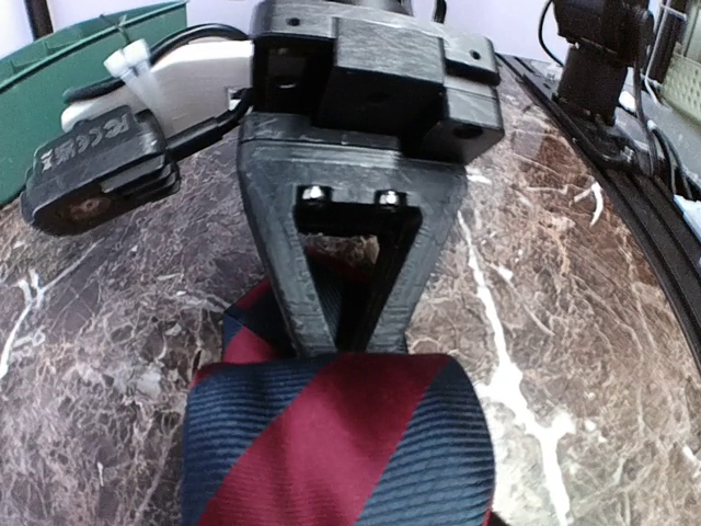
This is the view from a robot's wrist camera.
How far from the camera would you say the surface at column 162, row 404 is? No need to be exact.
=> Somewhere near 12 cm.
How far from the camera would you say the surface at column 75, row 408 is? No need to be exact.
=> Somewhere near 11 cm.
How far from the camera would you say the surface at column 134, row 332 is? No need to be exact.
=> Somewhere near 14 cm.
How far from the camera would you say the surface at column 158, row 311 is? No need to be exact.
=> Somewhere near 15 cm.
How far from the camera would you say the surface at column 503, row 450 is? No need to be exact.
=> Somewhere near 11 cm.
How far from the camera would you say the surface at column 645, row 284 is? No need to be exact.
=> Somewhere near 16 cm.
